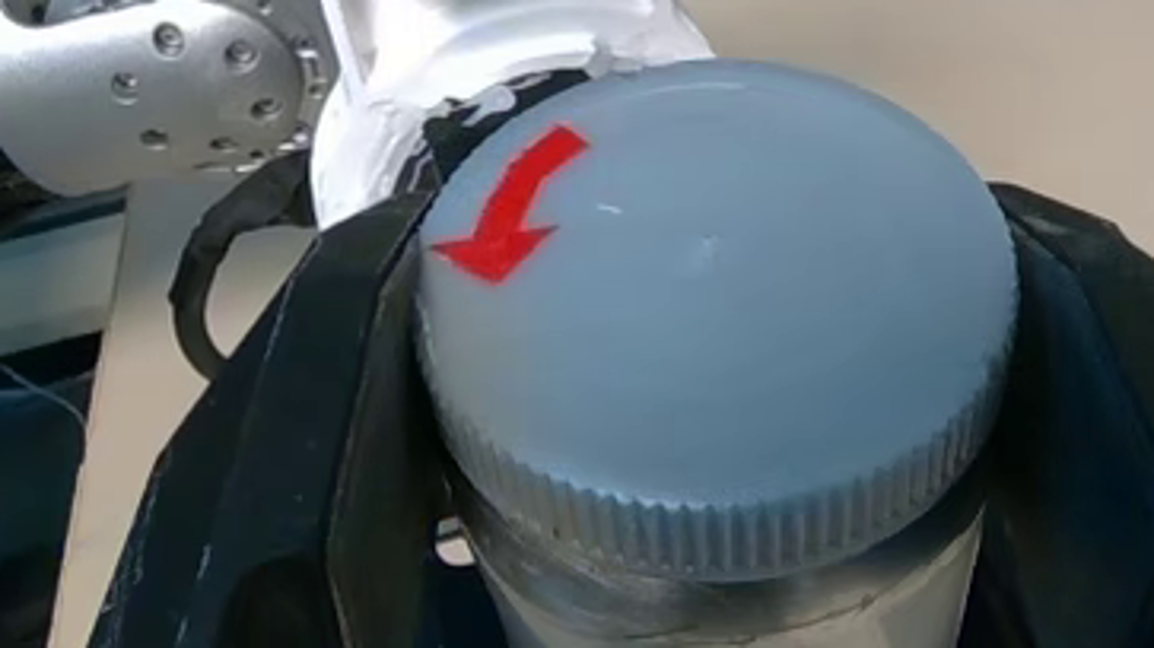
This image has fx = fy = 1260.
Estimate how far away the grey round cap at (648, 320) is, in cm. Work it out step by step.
True span ~ 4.8 cm
Edges: (421, 320), (1012, 320)
Span in the image = 1012 - 421 = 591 px
Distance from the camera = focal length * true span / span in the image = 1260 * 4.8 / 591 = 10.2 cm
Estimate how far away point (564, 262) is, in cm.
10.3
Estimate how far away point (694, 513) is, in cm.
9.1
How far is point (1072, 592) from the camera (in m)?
0.091
